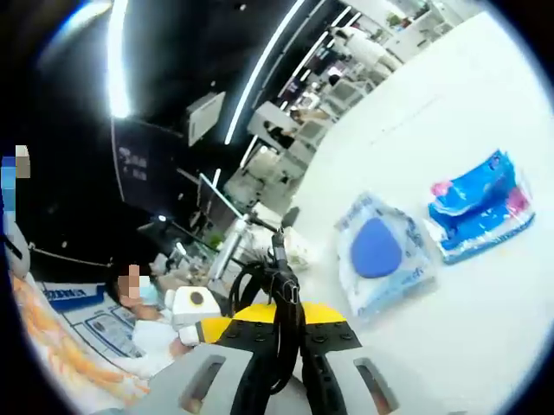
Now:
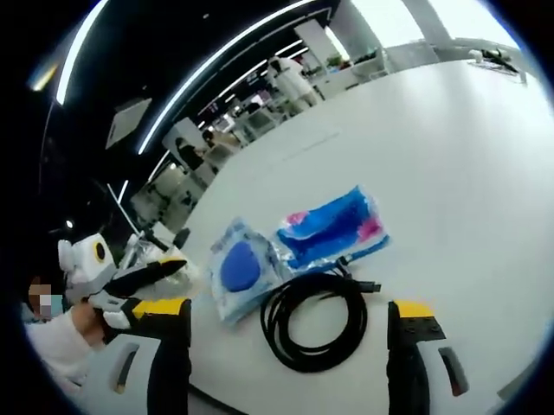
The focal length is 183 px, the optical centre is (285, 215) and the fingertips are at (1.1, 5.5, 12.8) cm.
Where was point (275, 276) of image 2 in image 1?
[424, 260]
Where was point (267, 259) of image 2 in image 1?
[410, 239]
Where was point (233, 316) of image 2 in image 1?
[369, 308]
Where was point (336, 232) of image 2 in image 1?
[486, 206]
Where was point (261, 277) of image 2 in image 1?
[406, 262]
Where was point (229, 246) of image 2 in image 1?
[359, 224]
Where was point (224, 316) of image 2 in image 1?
[358, 307]
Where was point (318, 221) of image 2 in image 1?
[468, 193]
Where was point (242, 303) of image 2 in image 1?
[381, 293]
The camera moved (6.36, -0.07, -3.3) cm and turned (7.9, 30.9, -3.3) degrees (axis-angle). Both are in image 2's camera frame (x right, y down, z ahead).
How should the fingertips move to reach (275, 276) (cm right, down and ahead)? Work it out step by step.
Same point in image 1: (424, 260)
Lens distortion: too large to triangulate
Estimated depth: about 22.6 cm
Right of the camera: about -1.3 cm
Down from the camera: about 7.8 cm
Offset = (right, down, depth) - fingertips = (-1.3, 7.8, 22.6) - (1.1, 5.5, 12.8) = (-2.4, 2.3, 9.8) cm
If I closed now, would that point be between the fingertips? no
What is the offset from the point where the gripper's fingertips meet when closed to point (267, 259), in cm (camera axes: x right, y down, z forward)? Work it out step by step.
Same point in image 1: (410, 239)
Lens distortion: too large to triangulate
Estimated depth: about 26.6 cm
Right of the camera: about -2.8 cm
Down from the camera: about 6.6 cm
Offset = (right, down, depth) - fingertips = (-2.8, 6.6, 26.6) - (1.1, 5.5, 12.8) = (-3.9, 1.1, 13.8) cm
If I closed now, would that point be between the fingertips? no
